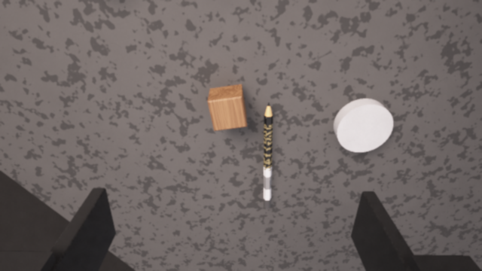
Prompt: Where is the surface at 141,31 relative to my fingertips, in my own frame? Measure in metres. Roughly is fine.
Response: From the current fingertip position, the surface at 141,31 is reached by moving 0.08 meters to the left, 0.03 meters up and 0.18 meters forward.

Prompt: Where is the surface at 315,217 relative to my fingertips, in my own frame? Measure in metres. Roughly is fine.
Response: From the current fingertip position, the surface at 315,217 is reached by moving 0.09 meters to the right, 0.18 meters down and 0.19 meters forward.

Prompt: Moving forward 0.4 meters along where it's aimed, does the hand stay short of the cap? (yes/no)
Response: no

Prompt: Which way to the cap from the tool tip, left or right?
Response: With the gripper as reference, the cap sits to the right.

